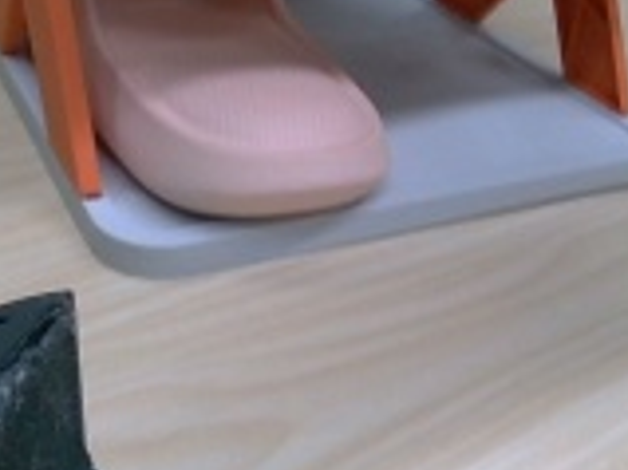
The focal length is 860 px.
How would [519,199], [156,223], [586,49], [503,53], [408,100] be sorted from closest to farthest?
[156,223]
[519,199]
[408,100]
[586,49]
[503,53]

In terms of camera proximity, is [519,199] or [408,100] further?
[408,100]

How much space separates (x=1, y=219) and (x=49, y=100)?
1.64 inches

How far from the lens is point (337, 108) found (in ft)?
0.94

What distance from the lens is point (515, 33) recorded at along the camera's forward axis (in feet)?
1.60

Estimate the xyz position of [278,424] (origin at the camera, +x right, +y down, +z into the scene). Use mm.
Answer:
(-9, 50, 221)

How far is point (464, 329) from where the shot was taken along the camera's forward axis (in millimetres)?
263

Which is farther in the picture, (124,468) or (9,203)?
(9,203)

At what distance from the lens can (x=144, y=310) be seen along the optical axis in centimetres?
25.0

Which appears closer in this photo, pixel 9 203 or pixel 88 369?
pixel 88 369

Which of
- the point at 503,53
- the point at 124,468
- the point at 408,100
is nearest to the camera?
the point at 124,468

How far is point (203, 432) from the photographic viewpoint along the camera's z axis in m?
0.21

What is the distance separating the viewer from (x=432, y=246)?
29.9cm

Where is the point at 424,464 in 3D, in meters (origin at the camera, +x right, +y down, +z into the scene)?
(0.028, 0.059, 0.215)

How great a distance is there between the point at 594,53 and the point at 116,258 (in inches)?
9.59

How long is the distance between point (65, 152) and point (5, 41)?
0.09 m

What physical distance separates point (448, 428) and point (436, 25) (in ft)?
0.89

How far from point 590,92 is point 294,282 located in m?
0.20

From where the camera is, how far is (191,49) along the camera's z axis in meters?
0.30

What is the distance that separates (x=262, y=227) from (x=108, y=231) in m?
0.05

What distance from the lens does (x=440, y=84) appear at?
38.8 centimetres

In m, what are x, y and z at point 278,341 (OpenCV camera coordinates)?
(-0.010, 0.031, 0.247)

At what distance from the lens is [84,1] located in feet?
0.99
